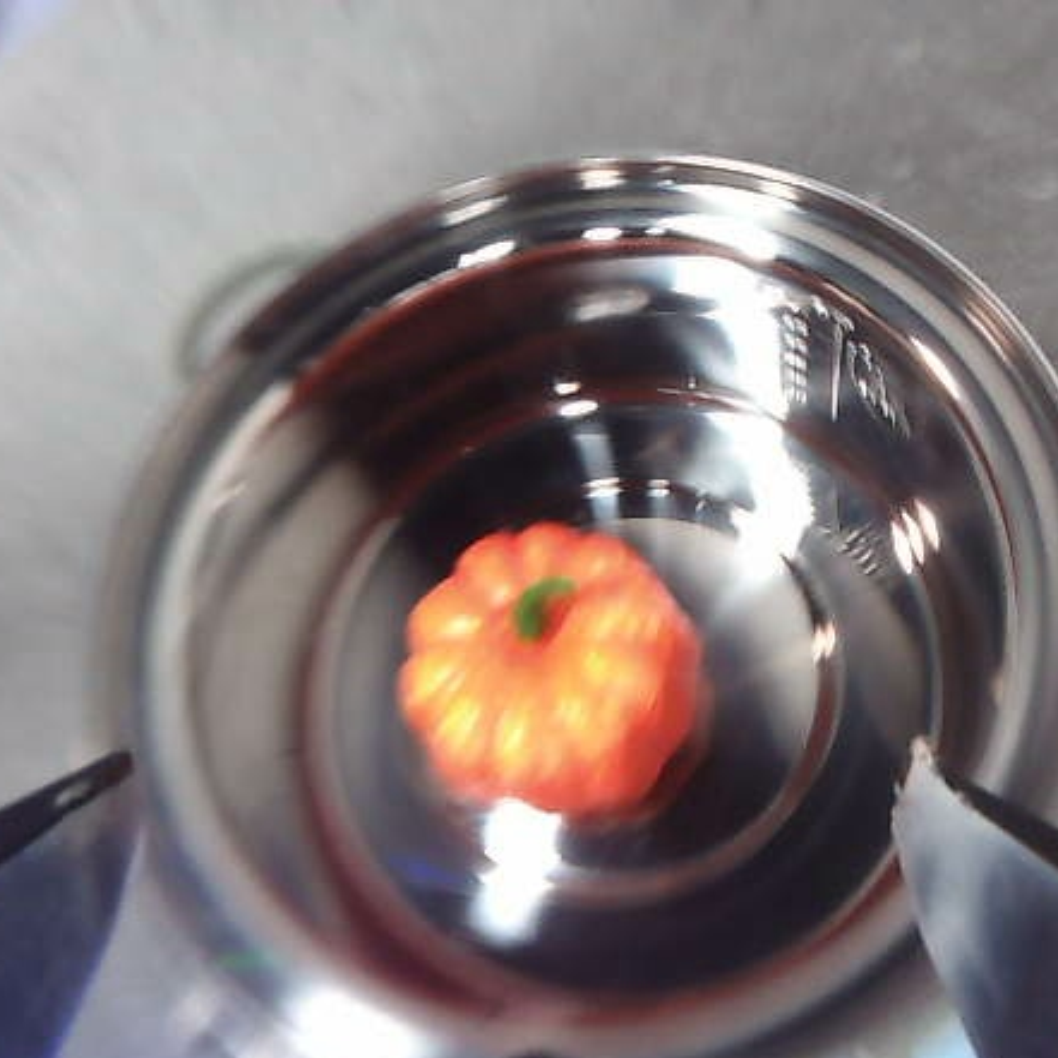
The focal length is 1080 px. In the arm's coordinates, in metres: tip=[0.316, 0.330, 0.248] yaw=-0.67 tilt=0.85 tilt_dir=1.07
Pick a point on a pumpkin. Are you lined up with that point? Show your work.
Pumpkin: at (548, 682)
Going straight down, the gripper lands at: (649, 984)
Offset right in the picture ≈ -0.015 m
Offset up in the picture ≈ 0.059 m
Picture right, in the arm's axes = (cos(yaw), sin(yaw)) = (cos(-0.67), sin(-0.67)) = (0.784, -0.621)
Picture up, in the arm's axes = (-sin(yaw), cos(yaw)) = (0.621, 0.784)
Move = offset right × picture right + offset up × picture up = -0.015 × (0.784, -0.621) + 0.059 × (0.621, 0.784) = (0.025, 0.056) m
Target = tip + move = (0.316, 0.330) + (0.025, 0.056) = (0.341, 0.386) m
Distance to move = √(0.025² + 0.056²) = 0.061 m
Lined up (within 0.02 m)? 0.061 ≥ 0.02, so no
